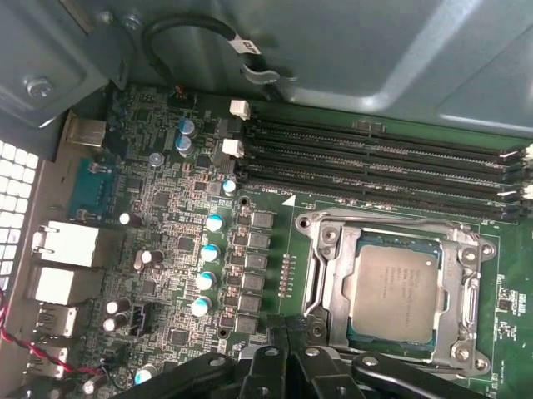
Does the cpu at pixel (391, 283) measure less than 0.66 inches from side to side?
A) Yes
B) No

B

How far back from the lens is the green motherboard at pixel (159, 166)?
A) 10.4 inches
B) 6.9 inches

B

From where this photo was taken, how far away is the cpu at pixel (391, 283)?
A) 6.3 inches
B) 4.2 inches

A

